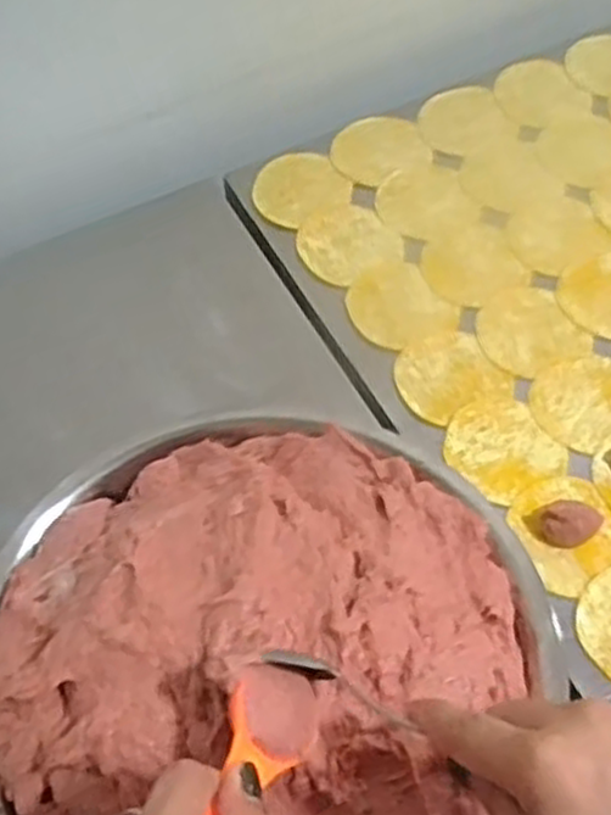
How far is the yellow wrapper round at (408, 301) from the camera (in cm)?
69.6
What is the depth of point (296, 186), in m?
0.76
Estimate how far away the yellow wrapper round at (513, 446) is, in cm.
62.9
